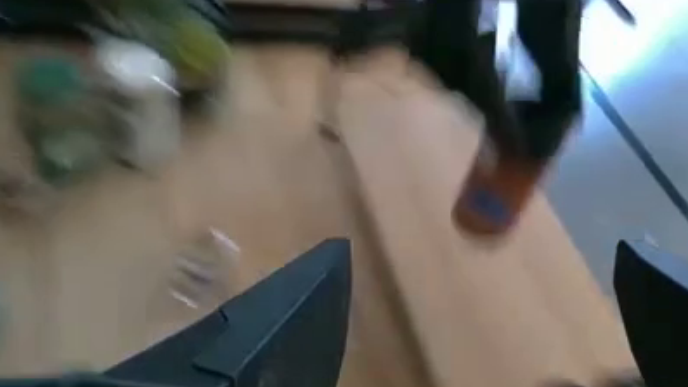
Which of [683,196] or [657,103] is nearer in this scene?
[683,196]

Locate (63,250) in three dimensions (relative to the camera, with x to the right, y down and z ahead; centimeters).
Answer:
(-21.7, 4.4, 48.2)

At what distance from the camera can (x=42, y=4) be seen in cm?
64.2

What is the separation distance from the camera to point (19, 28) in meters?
0.606

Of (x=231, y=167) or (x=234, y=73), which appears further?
(x=234, y=73)

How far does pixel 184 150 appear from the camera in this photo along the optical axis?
1.879 ft

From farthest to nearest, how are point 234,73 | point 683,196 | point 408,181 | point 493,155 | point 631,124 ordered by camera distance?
point 631,124 > point 683,196 > point 234,73 > point 408,181 > point 493,155

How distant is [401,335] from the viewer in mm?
493

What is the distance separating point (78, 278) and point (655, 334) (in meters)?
0.462

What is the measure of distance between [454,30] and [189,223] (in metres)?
0.333

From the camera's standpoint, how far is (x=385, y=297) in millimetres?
515

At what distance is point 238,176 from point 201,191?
39 mm

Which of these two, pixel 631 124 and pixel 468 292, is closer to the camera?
pixel 468 292

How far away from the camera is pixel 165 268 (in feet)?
1.612

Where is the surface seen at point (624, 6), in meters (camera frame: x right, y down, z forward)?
(1.633, -1.094, 3.013)

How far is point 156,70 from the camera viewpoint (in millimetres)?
480

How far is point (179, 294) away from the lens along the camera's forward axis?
0.469 m

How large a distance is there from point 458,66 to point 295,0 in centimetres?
54.4

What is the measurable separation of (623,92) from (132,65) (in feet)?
8.016

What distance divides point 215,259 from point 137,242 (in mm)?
99

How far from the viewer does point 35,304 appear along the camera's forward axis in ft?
1.483

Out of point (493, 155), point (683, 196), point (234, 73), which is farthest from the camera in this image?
point (683, 196)

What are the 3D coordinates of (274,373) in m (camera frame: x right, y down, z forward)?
(-0.008, 0.022, 0.072)
